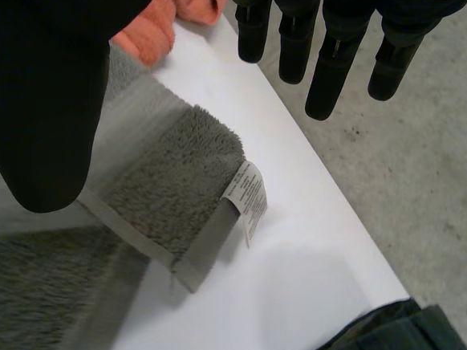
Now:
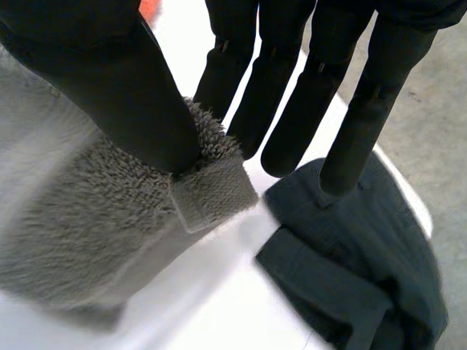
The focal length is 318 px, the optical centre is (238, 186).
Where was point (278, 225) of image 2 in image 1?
out of view
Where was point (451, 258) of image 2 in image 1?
out of view
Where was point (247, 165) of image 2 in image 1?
[257, 309]
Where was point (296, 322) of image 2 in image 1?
out of view
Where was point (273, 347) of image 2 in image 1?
out of view
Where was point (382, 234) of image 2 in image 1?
out of view
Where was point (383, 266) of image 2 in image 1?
out of view
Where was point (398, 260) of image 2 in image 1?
out of view
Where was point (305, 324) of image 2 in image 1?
out of view
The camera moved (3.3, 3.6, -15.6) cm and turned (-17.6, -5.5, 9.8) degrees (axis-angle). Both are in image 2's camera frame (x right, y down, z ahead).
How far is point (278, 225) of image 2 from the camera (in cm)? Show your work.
In image 1: out of view, so can't triangulate
Depth ~ 36.2 cm
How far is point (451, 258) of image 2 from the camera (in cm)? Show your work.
In image 1: out of view, so can't triangulate
Depth ~ 67.6 cm
